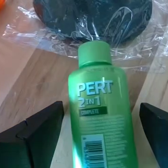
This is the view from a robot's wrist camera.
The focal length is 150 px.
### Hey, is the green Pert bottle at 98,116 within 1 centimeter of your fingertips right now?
No.

